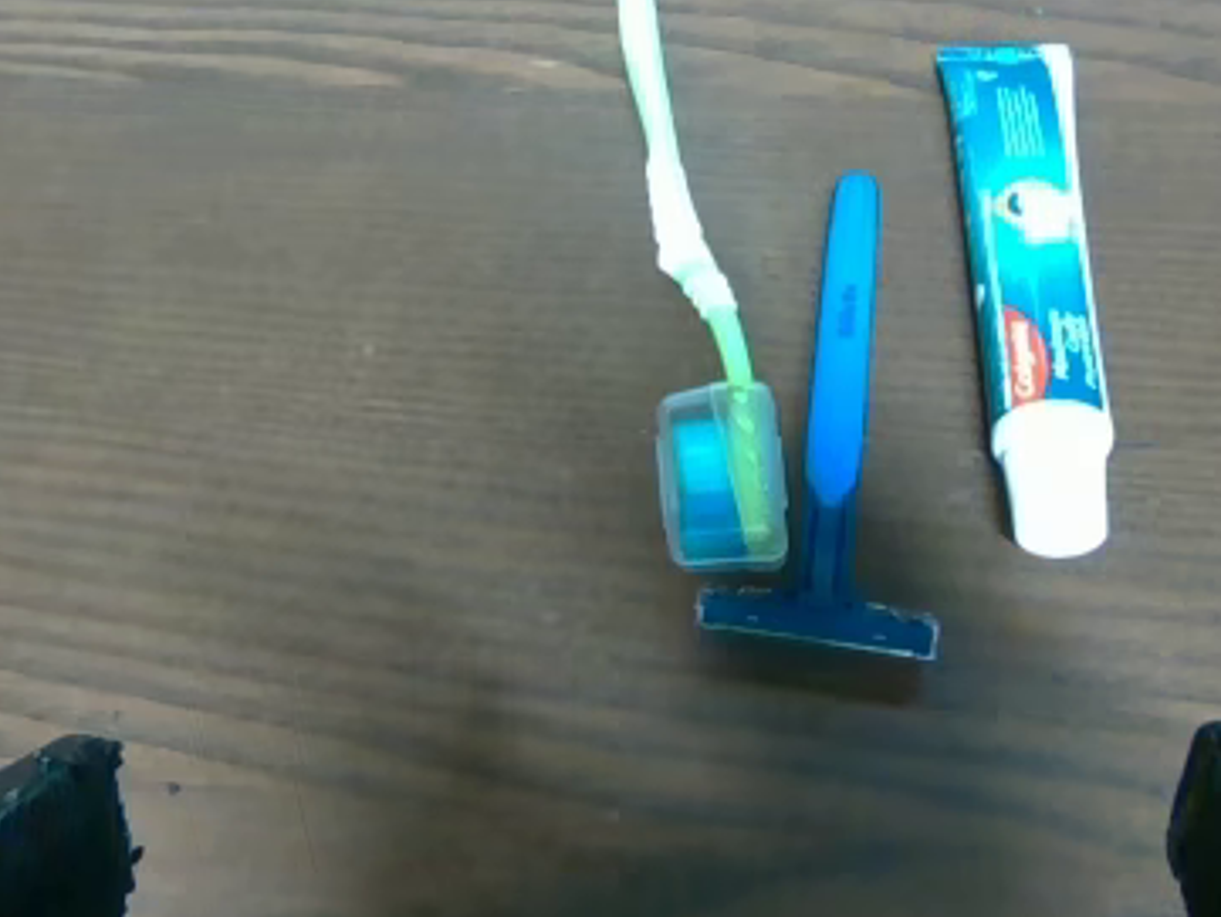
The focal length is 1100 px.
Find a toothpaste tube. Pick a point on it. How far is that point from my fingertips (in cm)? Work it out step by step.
Where the fingertips would meet: pixel (615, 790), depth ≈ 9.5 cm
Toothpaste tube: pixel (1006, 79), depth ≈ 25.7 cm
Forward = object depth − fingertip depth = 25.7 − 9.5 = 16.2 cm
Right of the fingertips ≈ 9.0 cm
Down from the fingertips ≈ -10.9 cm
Total distance = √(forward² + right² + down²) = √(16.2² + 9.0² + (-10.9)²) = 21.5 cm
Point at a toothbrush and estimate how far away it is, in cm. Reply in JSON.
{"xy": [681, 248], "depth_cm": 25.1}
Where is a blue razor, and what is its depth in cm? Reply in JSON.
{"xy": [810, 614], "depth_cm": 19.5}
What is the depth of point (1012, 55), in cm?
26.1
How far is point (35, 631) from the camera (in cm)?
21.1
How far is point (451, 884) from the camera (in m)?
0.182
